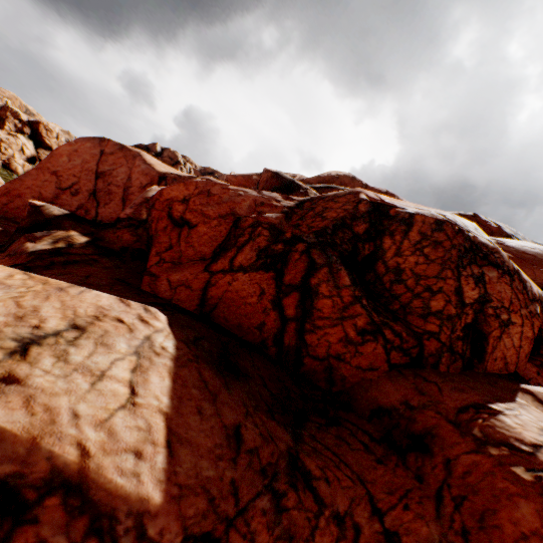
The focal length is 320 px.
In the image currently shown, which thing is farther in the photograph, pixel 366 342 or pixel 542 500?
pixel 366 342

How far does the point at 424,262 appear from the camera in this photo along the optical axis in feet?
38.8

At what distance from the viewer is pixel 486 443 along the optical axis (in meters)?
7.72

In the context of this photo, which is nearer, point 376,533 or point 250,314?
point 376,533

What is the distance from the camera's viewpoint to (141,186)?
87.0 feet

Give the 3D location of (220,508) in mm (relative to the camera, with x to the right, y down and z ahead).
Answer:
(-879, 4101, 5357)

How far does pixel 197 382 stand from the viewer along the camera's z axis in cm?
663

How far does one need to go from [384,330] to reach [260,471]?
21.0 ft

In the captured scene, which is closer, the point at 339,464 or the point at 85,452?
the point at 85,452

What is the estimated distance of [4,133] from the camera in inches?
1983

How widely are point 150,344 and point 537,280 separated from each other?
22385 mm

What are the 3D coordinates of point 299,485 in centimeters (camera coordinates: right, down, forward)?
(60, 450, 647)

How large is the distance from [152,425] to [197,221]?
10301 mm

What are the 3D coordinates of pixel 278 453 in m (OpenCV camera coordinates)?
(0.15, 3.82, 6.52)

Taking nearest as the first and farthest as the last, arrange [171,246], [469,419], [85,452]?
[85,452] → [469,419] → [171,246]

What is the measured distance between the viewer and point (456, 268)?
11574 mm

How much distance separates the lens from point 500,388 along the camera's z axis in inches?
417

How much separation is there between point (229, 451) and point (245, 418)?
2.94 feet

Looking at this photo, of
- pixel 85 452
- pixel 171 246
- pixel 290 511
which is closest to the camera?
pixel 85 452

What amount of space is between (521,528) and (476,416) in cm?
280

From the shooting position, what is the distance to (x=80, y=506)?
14.1 ft

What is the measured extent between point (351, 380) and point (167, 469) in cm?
713

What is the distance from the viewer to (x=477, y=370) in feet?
38.1
